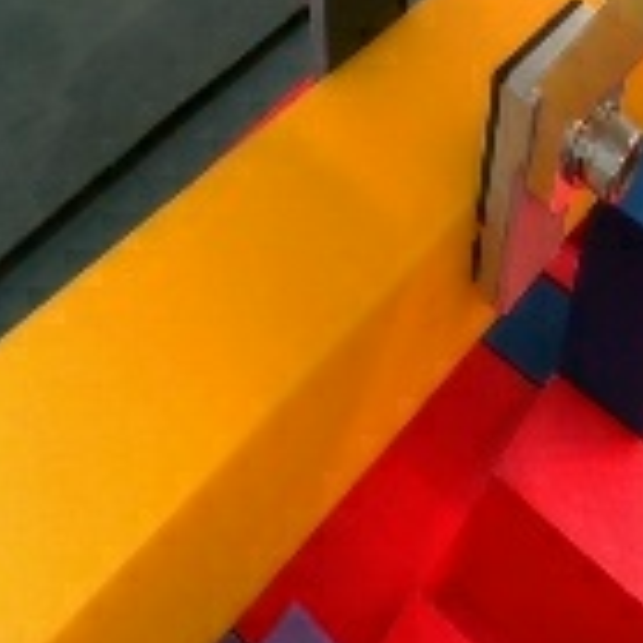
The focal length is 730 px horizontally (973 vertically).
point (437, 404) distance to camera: 22.4 centimetres
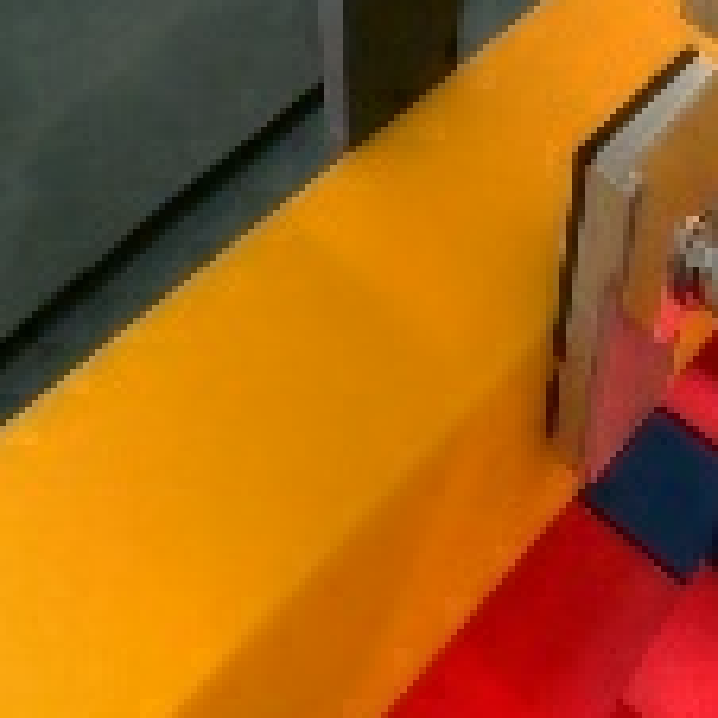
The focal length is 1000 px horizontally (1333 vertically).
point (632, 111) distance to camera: 11.4 centimetres
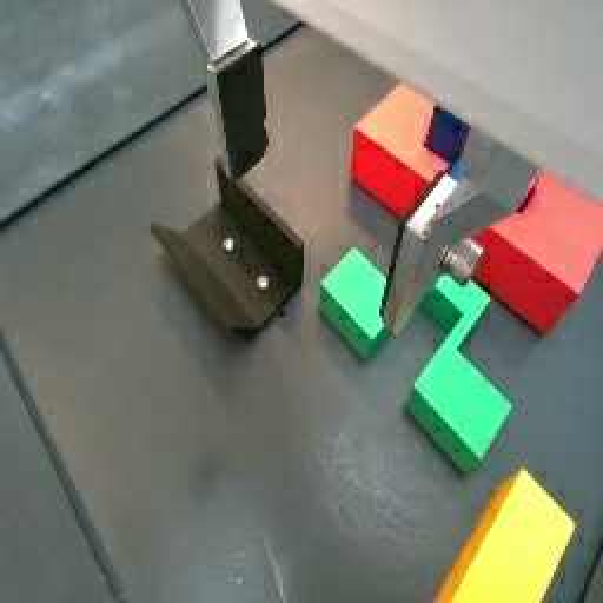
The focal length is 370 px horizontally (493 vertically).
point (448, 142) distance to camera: 34.6 centimetres
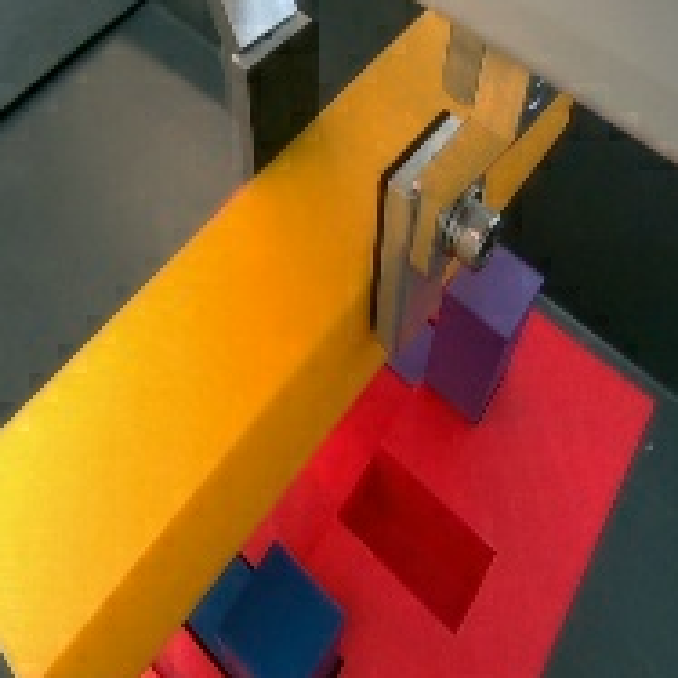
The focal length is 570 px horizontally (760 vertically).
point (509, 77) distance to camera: 9.6 centimetres
